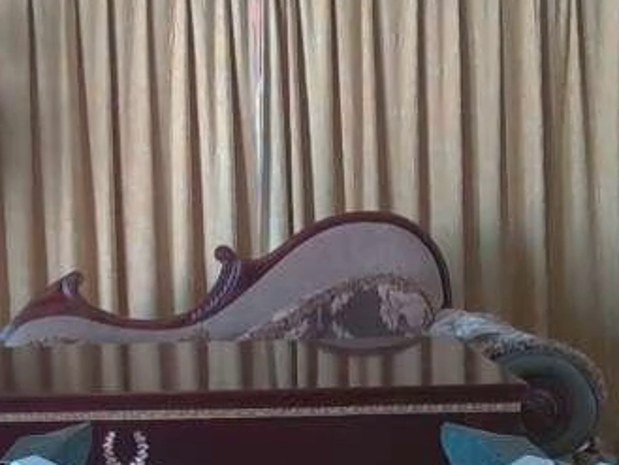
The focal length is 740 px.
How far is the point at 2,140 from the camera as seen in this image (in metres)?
3.168

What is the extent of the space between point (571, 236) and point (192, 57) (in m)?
1.834

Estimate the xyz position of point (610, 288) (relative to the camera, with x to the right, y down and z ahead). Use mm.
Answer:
(1299, 250, 3337)

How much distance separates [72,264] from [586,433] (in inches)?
86.60

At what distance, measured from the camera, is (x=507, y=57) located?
3.354m

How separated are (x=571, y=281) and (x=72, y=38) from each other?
8.003 ft

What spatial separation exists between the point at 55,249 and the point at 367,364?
229.1 cm

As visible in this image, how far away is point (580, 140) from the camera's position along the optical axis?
335.3 cm

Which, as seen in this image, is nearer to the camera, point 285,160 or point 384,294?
point 384,294

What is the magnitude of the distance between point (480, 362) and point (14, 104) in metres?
2.612

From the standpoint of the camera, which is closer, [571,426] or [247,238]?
[571,426]

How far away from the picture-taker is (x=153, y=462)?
107.7 centimetres

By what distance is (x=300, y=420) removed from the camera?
3.547 ft

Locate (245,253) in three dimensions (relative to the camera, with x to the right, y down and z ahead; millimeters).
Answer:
(-284, 91, 3212)

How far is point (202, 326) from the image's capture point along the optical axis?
2647 millimetres

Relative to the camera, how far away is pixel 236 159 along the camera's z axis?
3.219m

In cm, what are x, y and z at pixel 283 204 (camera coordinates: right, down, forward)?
(-12.1, -12.2, 323.5)

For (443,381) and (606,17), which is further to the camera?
(606,17)

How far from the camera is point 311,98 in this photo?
3.282 meters

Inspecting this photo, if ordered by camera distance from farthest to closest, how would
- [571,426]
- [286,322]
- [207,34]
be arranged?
[207,34] > [286,322] > [571,426]

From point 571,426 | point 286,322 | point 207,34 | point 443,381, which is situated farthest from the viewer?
point 207,34

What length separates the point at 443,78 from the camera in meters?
3.308

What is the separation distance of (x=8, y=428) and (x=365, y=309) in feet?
4.986
